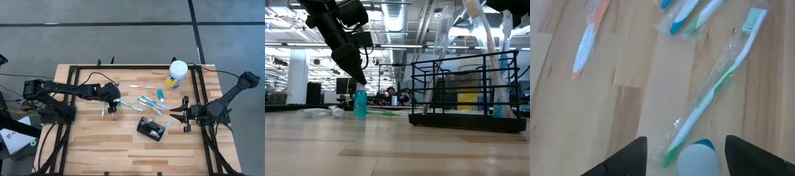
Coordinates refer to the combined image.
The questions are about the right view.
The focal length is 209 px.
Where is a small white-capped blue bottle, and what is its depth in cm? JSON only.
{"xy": [697, 168], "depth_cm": 10.8}
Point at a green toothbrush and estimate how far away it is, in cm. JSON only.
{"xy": [718, 85], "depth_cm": 19.9}
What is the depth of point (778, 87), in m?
0.196
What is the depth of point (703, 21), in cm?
22.3
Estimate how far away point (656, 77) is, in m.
0.218
